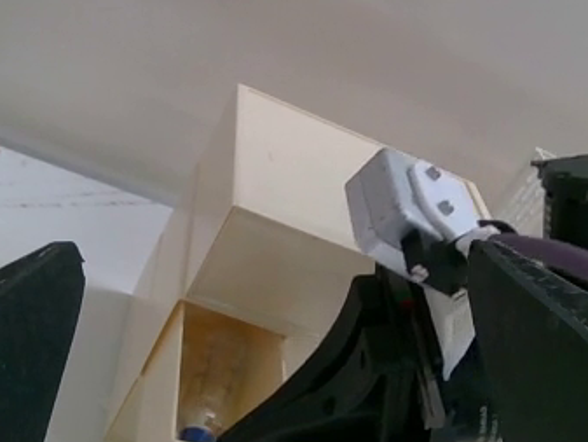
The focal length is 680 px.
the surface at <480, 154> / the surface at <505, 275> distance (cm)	71
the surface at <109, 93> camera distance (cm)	73
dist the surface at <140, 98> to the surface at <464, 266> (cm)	57
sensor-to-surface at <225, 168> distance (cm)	45
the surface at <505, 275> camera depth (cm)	12
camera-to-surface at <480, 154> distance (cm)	81
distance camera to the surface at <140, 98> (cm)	74
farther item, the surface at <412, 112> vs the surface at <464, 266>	surface at <412, 112>
